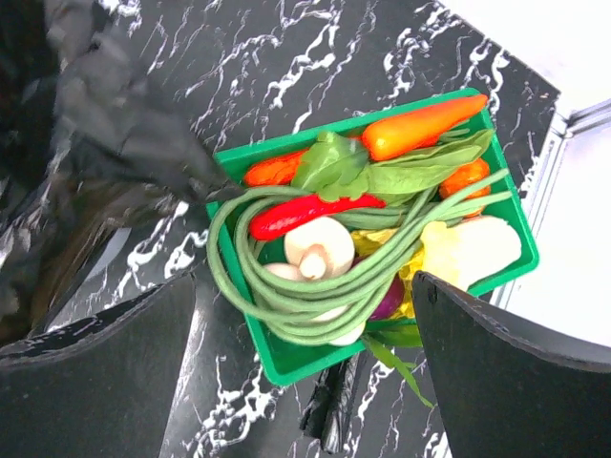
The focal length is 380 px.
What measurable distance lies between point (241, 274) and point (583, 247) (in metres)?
0.477

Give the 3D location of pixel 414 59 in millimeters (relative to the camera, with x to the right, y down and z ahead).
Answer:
(151, -249, 533)

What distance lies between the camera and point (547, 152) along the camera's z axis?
58.1cm

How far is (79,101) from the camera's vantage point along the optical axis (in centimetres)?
15.9

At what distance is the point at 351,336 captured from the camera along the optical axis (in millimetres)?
390

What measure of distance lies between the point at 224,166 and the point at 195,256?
0.110 meters

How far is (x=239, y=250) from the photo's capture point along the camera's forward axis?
14.99 inches

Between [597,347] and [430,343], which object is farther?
[430,343]

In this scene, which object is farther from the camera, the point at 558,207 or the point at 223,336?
the point at 558,207

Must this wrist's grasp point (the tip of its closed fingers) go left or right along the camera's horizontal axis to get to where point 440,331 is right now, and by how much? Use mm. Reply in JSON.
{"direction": "right", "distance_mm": 43}

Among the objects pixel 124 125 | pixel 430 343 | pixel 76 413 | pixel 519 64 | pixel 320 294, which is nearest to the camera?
pixel 76 413

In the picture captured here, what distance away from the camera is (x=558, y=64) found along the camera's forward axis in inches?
22.31

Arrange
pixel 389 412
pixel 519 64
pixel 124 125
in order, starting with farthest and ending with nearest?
pixel 519 64 > pixel 389 412 > pixel 124 125

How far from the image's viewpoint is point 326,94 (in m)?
0.490

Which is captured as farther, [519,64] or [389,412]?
[519,64]

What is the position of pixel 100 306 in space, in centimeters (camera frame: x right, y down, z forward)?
(-22.3, 7.9, 39.7)

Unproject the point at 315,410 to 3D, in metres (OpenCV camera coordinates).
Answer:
(0.007, 0.212, 0.443)

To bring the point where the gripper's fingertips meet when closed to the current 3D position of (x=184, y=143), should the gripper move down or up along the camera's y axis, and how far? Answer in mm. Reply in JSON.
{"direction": "up", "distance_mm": 65}

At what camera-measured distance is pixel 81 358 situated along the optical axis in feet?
0.240

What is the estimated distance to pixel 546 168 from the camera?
22.70 inches

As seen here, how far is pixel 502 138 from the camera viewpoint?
55.9 centimetres

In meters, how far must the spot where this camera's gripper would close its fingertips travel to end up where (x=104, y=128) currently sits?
0.111

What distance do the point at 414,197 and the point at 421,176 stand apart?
2.05 inches

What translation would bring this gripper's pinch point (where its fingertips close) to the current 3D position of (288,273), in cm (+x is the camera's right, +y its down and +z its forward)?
(-2.0, 2.4, 25.2)

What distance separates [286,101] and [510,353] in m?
0.447

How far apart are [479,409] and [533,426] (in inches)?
0.86
